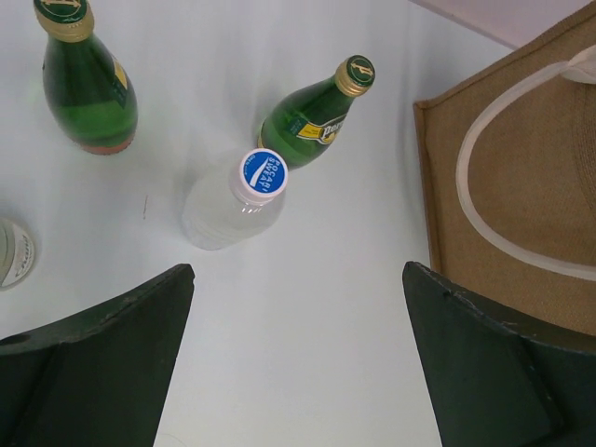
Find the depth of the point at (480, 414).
0.086 meters.

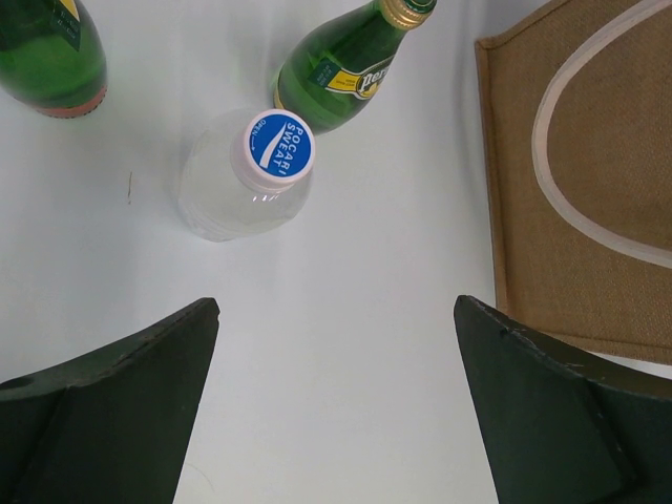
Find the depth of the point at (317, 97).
0.294 meters.

